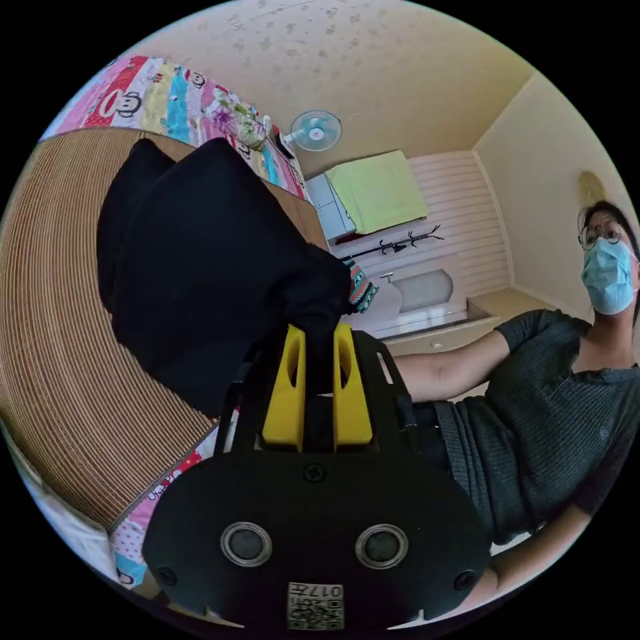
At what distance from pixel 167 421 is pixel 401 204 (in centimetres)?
258.7

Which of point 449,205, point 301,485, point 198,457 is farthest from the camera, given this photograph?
point 449,205

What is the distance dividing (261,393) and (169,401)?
0.37 metres

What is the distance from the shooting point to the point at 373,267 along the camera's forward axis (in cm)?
241.7

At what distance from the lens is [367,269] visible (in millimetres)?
2429

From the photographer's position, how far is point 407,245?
217.8cm

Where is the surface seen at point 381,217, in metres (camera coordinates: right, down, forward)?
(0.683, -1.284, 1.968)

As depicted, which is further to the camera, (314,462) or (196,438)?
(196,438)

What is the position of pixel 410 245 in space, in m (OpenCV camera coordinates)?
(1.116, -1.037, 2.169)

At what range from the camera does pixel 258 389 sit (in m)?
0.08

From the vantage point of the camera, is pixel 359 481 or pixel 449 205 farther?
pixel 449 205

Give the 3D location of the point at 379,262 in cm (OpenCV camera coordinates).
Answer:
(72.9, -83.4, 236.8)

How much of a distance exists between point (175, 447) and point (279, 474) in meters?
0.41

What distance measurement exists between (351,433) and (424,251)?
2.67m

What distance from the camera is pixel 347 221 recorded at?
6.592ft

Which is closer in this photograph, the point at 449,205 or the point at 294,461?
the point at 294,461

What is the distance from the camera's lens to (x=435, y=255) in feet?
7.05

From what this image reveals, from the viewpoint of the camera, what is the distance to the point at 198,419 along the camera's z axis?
0.32 meters

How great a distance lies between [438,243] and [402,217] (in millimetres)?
624

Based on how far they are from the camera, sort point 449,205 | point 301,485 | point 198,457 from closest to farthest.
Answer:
point 301,485 → point 198,457 → point 449,205

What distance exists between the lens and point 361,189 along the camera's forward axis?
186.2cm

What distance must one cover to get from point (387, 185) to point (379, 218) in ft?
1.41

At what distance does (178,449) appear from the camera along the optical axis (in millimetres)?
259
